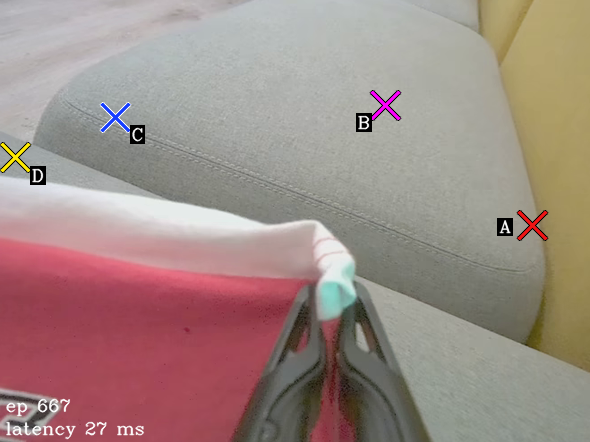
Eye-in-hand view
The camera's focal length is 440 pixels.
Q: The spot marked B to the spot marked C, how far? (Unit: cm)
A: 30.4 cm
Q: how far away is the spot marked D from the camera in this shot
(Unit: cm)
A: 31.0 cm
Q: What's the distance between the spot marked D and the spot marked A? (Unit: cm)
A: 47.5 cm
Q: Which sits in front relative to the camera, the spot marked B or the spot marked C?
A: the spot marked C
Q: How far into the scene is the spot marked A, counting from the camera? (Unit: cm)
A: 46.8 cm
